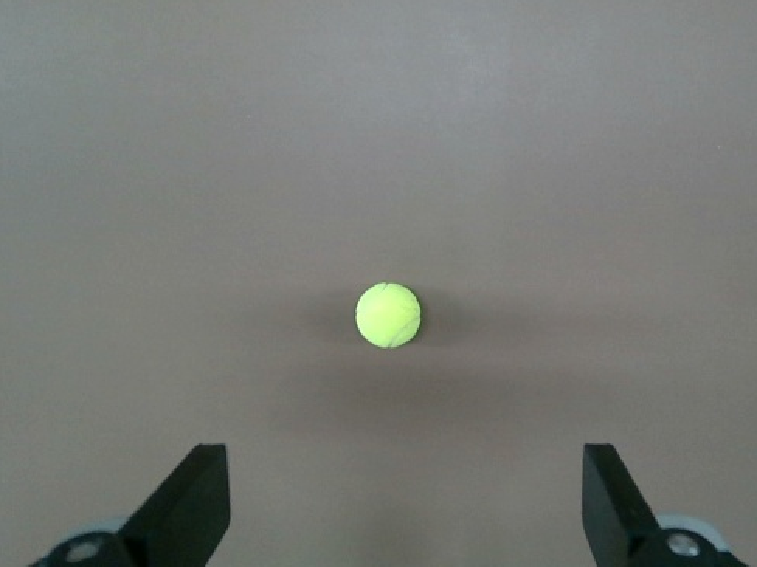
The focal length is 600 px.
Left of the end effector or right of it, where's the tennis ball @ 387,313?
left
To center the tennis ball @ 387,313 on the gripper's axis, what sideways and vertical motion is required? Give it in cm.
4.8 cm left, 6.2 cm down
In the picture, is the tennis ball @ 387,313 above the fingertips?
yes
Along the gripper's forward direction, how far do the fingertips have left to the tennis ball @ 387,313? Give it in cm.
roughly 42.8 cm
